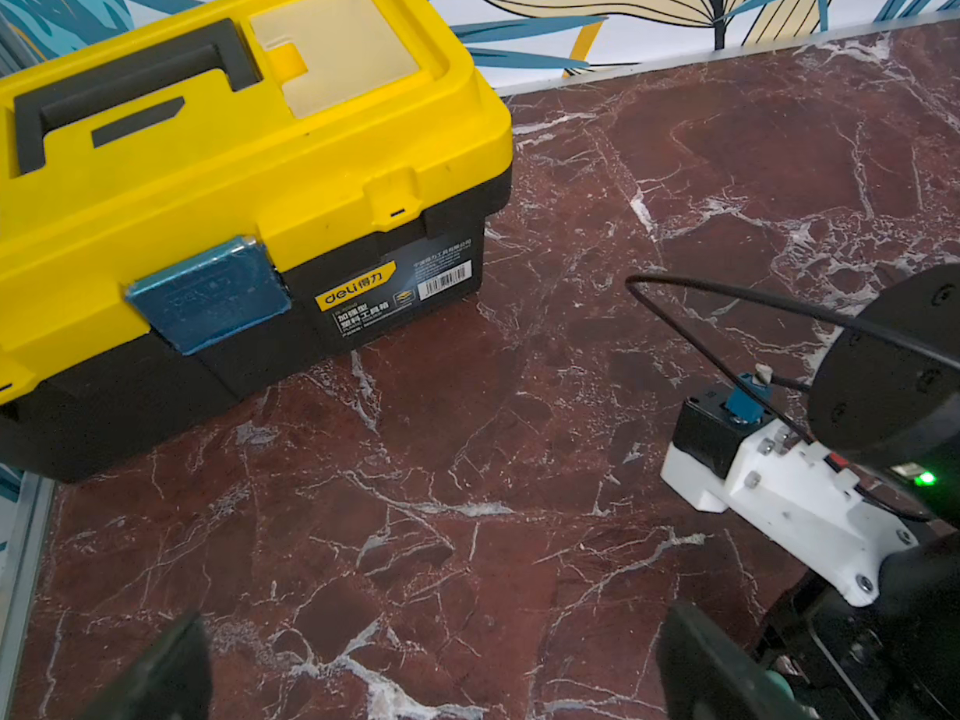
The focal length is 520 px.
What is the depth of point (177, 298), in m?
0.257
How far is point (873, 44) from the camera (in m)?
0.511
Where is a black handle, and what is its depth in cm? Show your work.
Location: (141, 79)
Opposite edges: (15, 137), (245, 47)
Apparent size = √((245 - 15)² + (137 - 47)²) = 247 px
Actual size ≈ 12.7 cm
Distance = focal length · actual size / apparent size = 520 · 12.7 / 247 = 26.7 cm
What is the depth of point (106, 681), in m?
0.310
